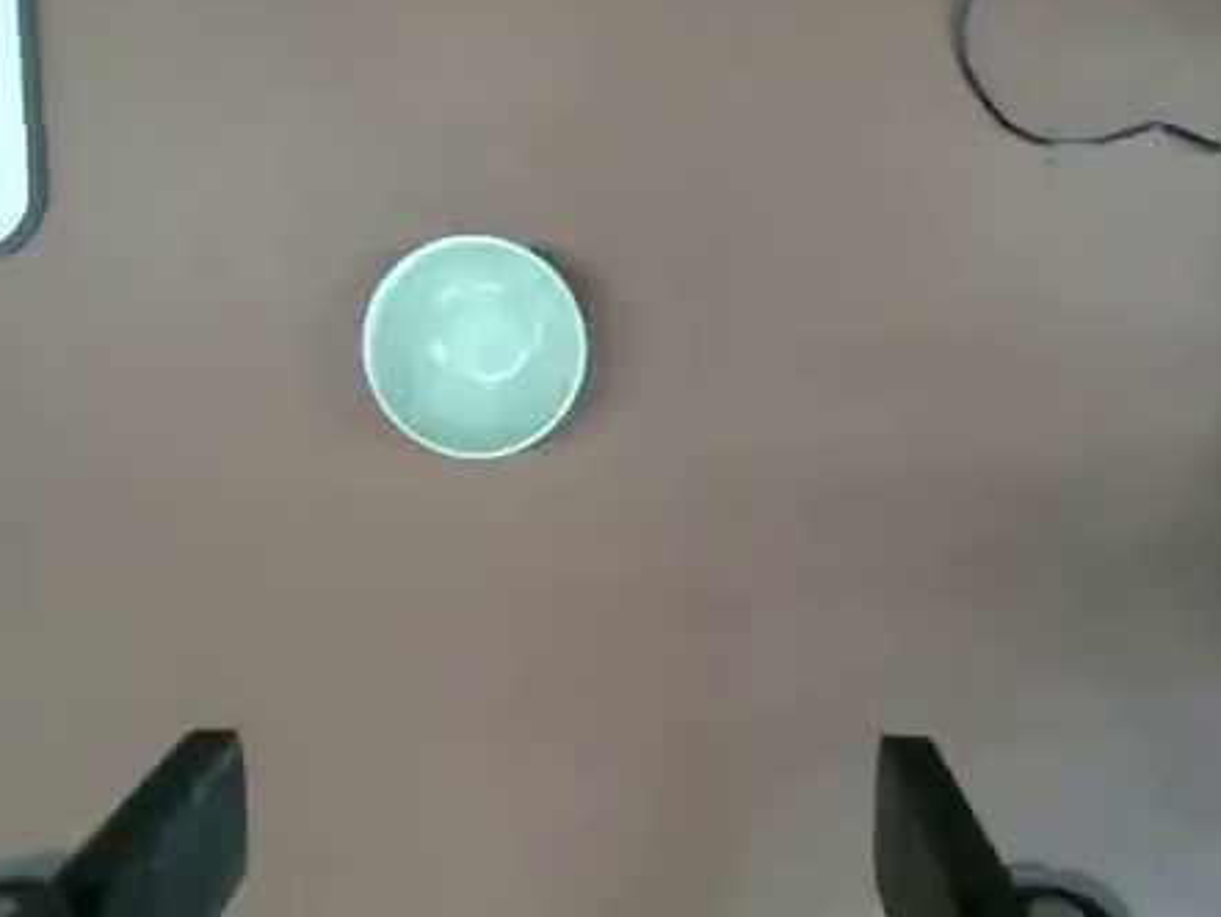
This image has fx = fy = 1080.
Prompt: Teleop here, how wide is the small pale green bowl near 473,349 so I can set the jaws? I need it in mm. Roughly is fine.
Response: 125

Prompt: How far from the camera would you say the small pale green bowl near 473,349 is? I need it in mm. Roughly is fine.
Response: 625

